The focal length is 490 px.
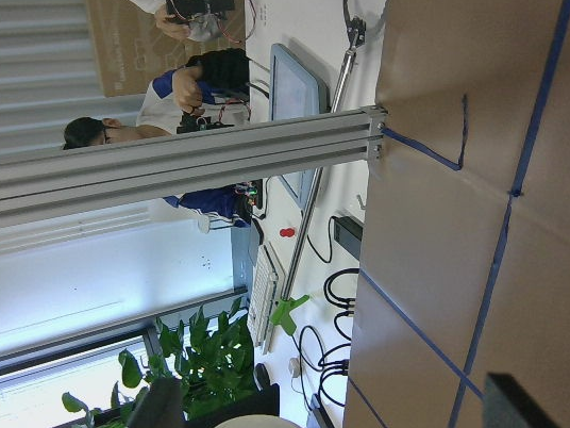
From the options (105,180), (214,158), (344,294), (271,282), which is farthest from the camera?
(271,282)

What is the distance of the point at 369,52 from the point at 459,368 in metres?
0.475

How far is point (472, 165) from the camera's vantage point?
20.11 inches

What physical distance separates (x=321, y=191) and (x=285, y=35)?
0.330 metres

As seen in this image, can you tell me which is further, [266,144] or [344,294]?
[344,294]

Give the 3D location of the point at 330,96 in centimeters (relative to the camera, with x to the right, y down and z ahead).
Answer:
(8.3, -21.5, 90.1)

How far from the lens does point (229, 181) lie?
56.9 centimetres

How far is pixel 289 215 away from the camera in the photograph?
119.3cm

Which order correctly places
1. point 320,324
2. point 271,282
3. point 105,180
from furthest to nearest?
point 271,282
point 320,324
point 105,180

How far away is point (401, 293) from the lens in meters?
0.684

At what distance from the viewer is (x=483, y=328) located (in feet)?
1.796

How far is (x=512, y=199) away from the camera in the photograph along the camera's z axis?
0.473 meters

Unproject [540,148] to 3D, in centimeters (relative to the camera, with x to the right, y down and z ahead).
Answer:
(22.5, -5.8, 43.2)

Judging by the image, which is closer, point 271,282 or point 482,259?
point 482,259

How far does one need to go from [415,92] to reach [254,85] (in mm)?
675

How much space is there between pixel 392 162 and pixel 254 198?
76.2 centimetres

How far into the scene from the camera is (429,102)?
1.805 ft

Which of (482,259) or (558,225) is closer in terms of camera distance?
(558,225)

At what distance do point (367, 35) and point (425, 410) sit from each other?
0.558 meters

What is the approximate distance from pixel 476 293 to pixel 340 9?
1.693ft

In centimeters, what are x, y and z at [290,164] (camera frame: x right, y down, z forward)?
(0.7, -6.0, 59.4)

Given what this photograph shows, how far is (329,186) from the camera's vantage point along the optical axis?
0.980 m

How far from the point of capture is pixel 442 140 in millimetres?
543
